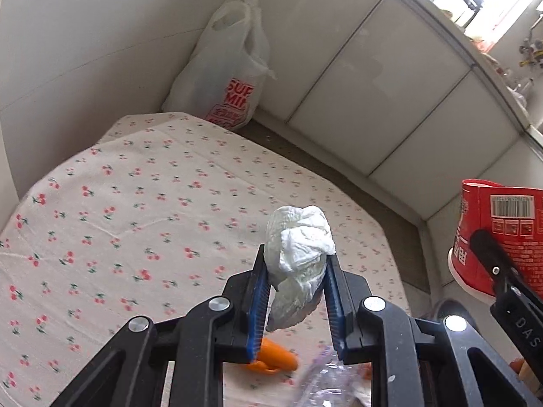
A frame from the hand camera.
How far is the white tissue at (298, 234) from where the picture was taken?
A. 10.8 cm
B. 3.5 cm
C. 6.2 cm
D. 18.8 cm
A.
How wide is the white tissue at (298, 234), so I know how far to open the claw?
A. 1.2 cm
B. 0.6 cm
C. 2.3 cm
C.
